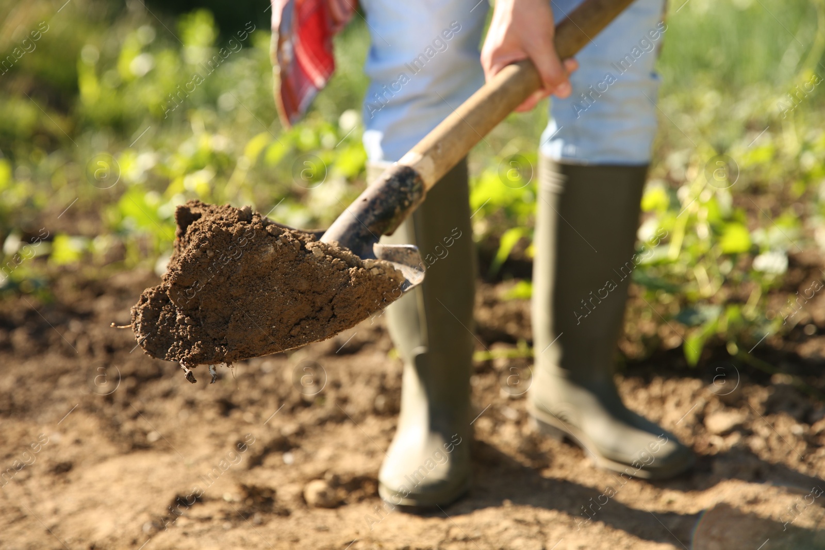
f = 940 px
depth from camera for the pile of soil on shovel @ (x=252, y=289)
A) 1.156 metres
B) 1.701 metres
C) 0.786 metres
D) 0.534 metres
C
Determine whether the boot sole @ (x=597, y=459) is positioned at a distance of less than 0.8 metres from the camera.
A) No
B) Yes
A
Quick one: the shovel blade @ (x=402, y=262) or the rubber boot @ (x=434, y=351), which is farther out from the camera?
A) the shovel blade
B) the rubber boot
B
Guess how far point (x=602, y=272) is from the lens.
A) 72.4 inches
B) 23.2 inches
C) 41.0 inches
C
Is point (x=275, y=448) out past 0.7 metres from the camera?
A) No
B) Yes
B
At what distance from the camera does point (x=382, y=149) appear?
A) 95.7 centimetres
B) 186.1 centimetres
A
